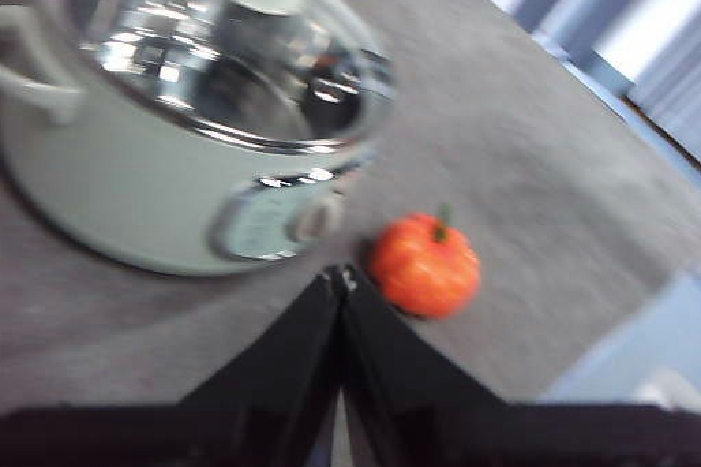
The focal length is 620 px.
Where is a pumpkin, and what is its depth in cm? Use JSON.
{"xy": [426, 265], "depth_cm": 45.8}
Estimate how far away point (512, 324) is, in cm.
52.6
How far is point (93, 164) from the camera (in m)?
0.34
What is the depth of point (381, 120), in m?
0.40
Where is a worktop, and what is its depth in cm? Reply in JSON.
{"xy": [547, 172], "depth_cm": 75.0}
